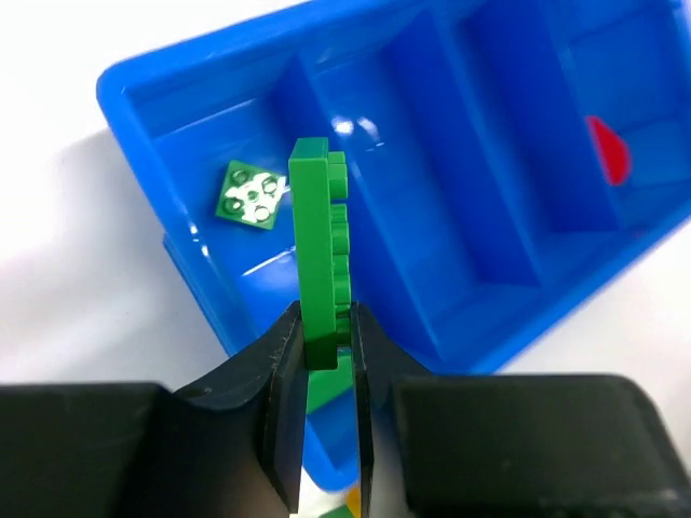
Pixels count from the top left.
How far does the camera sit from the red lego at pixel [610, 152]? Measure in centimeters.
31.3

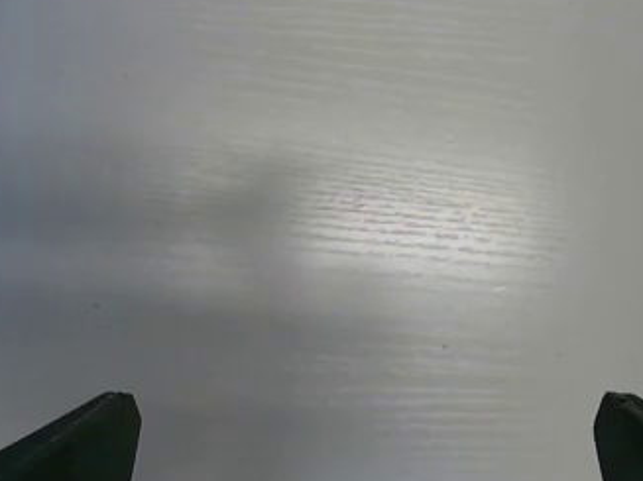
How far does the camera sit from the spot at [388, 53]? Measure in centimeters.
26.1

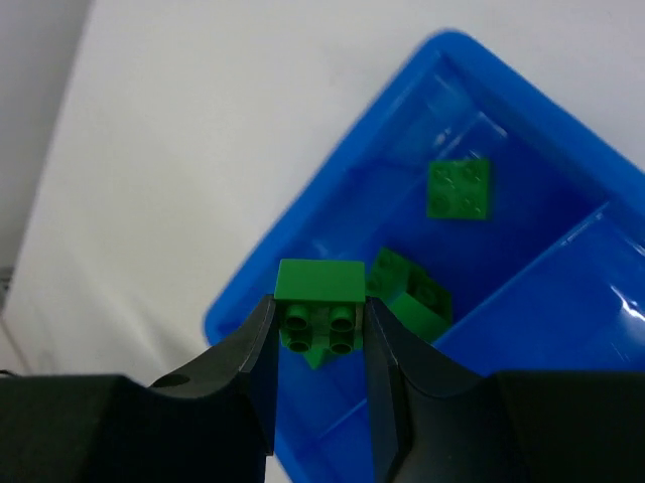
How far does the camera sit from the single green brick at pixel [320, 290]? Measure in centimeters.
13.0

